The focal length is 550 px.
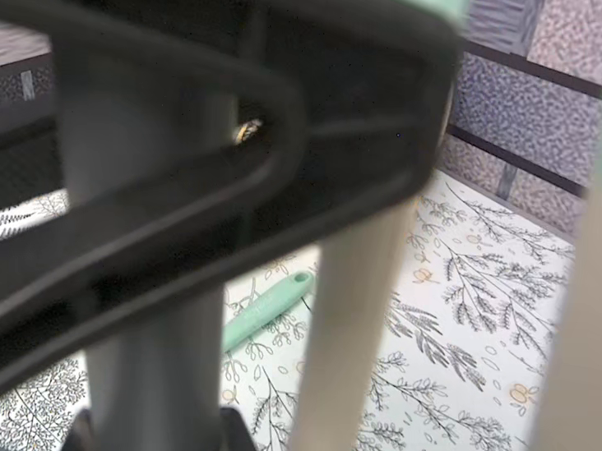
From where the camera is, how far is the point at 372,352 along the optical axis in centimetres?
9.6

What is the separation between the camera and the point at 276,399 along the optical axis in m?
0.379

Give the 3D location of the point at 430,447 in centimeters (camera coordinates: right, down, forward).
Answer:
(6.6, 11.6, 37.7)

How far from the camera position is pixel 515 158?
23.22 inches

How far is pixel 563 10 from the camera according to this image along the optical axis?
50.9 cm

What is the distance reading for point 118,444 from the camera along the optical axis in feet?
0.253

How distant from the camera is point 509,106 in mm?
573

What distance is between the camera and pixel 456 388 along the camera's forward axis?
1.350ft

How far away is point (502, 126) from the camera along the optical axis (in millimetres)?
586

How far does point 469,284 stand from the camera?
0.485 meters
